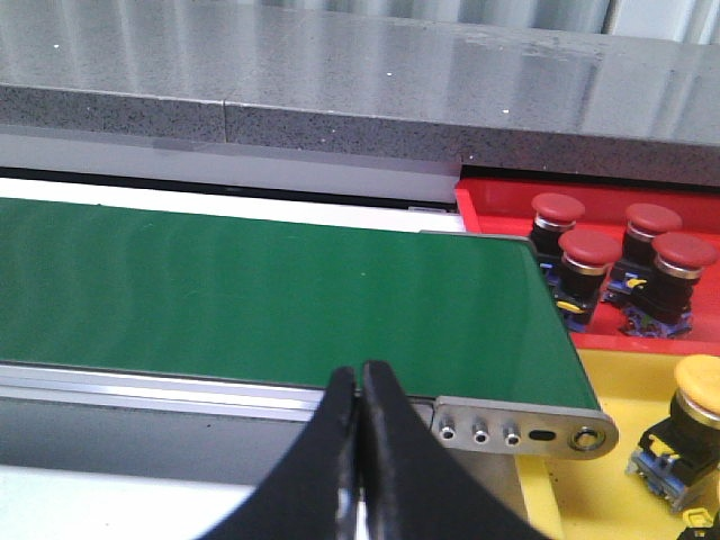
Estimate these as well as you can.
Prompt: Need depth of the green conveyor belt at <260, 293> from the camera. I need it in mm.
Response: Approx. 304 millimeters

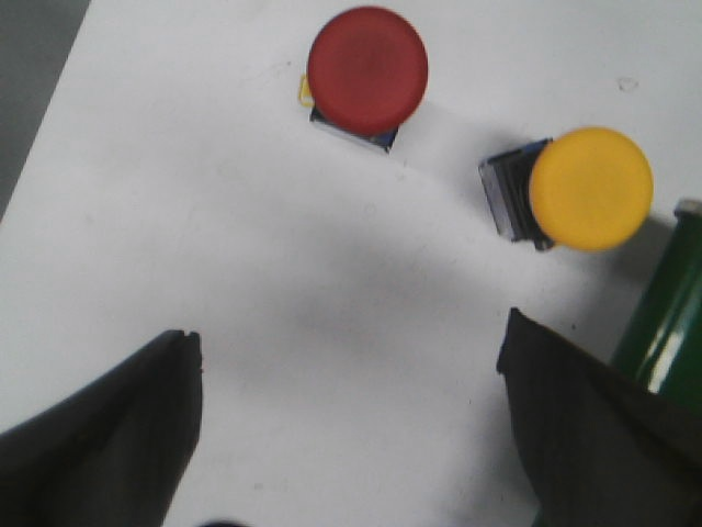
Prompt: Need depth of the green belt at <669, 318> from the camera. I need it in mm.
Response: Approx. 182 millimeters

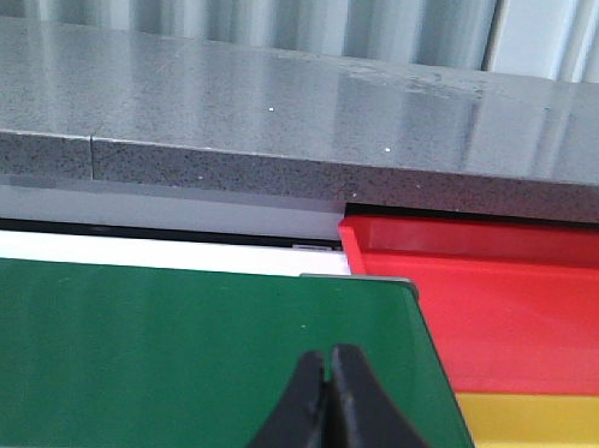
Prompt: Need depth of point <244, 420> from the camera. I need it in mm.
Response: Approx. 265 millimeters

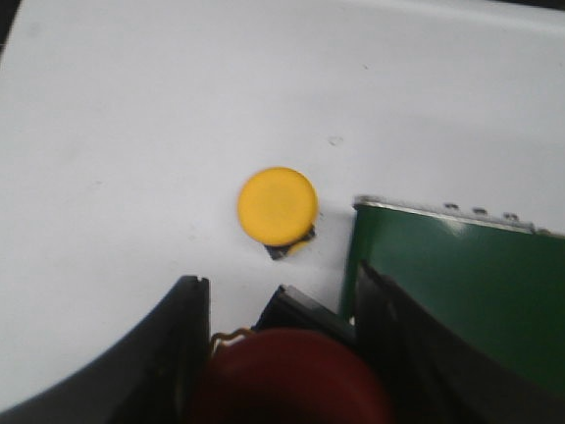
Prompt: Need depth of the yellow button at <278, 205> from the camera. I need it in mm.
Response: Approx. 223 millimeters

